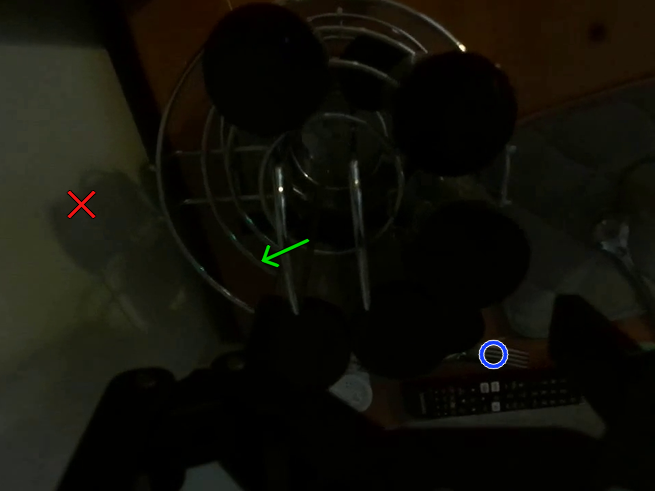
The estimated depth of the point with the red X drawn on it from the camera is 33.4 centimeters.
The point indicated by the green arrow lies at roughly 45.5 centimeters from the camera.
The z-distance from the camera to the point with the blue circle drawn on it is 48.0 centimeters.
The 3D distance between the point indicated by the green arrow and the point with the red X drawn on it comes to 16.5 centimeters.
